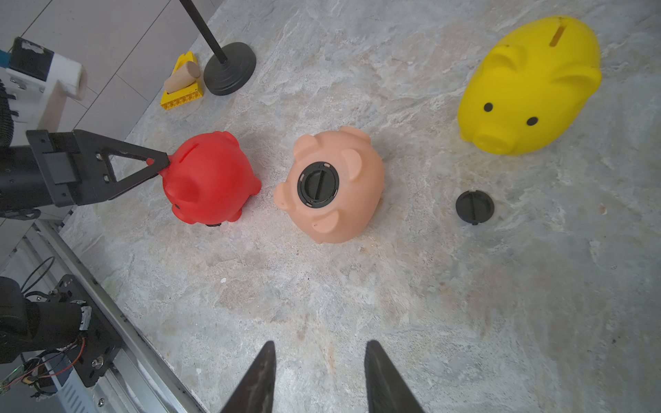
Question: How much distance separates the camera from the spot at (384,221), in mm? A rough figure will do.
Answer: 294

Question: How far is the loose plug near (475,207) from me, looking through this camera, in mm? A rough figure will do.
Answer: 262

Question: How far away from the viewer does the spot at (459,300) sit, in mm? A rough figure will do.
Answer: 245

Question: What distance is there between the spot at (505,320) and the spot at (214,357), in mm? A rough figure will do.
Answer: 338

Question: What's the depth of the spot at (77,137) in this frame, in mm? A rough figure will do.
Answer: 222

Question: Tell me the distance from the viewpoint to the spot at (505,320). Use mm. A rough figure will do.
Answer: 229

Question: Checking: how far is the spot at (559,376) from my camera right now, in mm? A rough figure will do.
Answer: 207

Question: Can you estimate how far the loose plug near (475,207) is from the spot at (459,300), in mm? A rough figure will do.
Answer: 98

